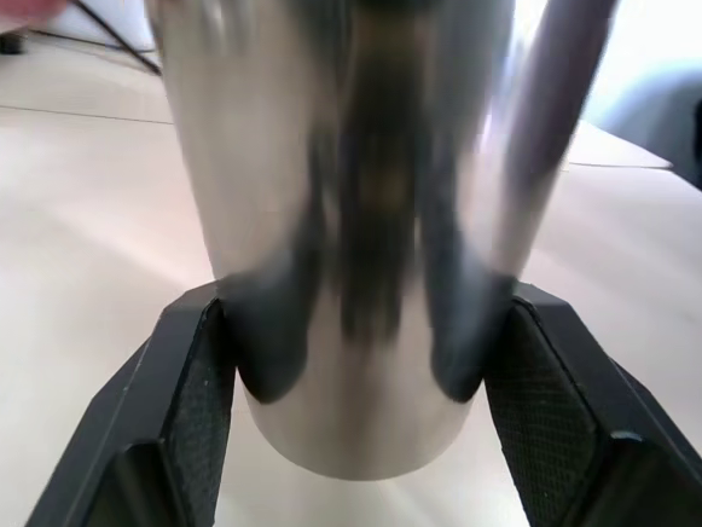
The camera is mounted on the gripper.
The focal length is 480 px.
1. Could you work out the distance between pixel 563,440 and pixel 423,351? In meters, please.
Around 0.021 m
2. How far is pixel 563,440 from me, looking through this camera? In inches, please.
Around 2.5 in
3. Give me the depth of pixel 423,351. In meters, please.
Around 0.068 m
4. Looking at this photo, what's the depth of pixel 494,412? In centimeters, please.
Around 8.6 cm
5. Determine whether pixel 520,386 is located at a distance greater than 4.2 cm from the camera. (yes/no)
Yes
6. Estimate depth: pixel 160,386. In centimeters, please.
Around 6.0 cm
